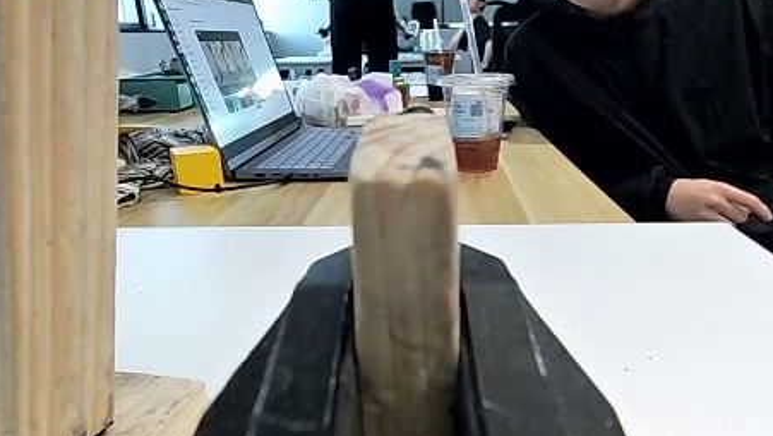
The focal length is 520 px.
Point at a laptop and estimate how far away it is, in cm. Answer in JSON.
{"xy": [257, 131], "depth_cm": 72.2}
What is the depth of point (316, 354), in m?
0.06
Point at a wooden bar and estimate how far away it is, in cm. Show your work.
Location: (407, 254)
Edge pixels: (360, 378), (454, 375)
Size in the image = sqrt((454 - 360)**2 + (378 - 375)**2) = 94 px
True size ~ 1.2 cm
Distance = focal length * true size / size in the image = 520 * 1.2 / 94 = 6.6 cm
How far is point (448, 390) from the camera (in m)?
0.07
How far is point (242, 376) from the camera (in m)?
0.06
